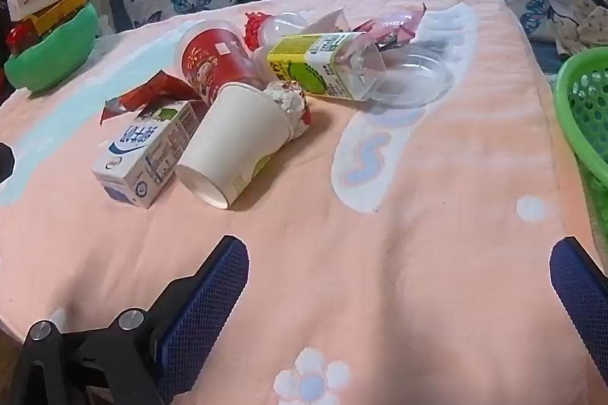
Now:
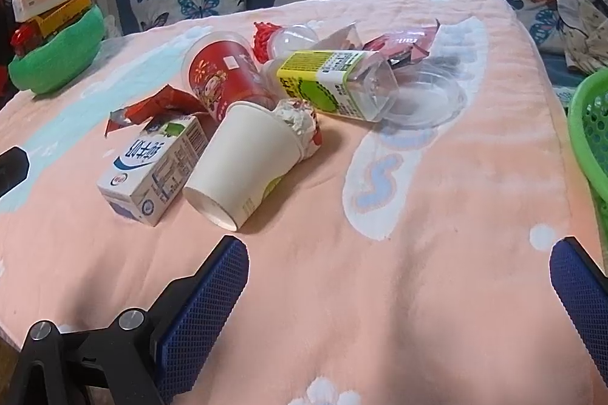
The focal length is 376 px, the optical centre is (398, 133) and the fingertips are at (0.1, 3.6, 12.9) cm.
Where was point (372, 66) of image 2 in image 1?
[359, 48]
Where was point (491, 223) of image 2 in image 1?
[479, 196]
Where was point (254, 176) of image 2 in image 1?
[245, 154]
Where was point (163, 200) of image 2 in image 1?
[157, 182]
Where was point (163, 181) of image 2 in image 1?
[156, 163]
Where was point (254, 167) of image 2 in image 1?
[245, 145]
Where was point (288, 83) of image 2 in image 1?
[278, 67]
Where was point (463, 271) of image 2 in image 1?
[451, 242]
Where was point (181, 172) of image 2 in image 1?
[174, 155]
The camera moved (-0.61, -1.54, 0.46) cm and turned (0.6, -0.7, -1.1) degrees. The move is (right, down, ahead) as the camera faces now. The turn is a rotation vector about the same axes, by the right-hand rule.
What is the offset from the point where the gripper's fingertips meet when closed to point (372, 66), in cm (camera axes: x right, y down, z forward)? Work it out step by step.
Same point in image 1: (359, 48)
Lens distortion: too large to triangulate
Depth: about 30.9 cm
Right of the camera = (x - centre x) * depth / focal length = (372 - 398) * 30.9 / 376 = -2.1 cm
Down from the camera = (y - centre y) * depth / focal length = (66 - 133) * 30.9 / 376 = -5.5 cm
Offset = (right, down, depth) - fingertips = (-2.1, -5.5, 30.9) - (0.1, 3.6, 12.9) = (-2.2, -9.1, 18.0) cm
Between the fingers? no
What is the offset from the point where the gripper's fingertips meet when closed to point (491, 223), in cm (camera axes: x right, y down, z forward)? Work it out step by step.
Same point in image 1: (479, 196)
Lens distortion: too large to triangulate
Depth: about 25.5 cm
Right of the camera: about 6.5 cm
Down from the camera: about 6.3 cm
Offset = (right, down, depth) - fingertips = (6.5, 6.3, 25.5) - (0.1, 3.6, 12.9) = (6.4, 2.7, 12.6) cm
Between the fingers? no
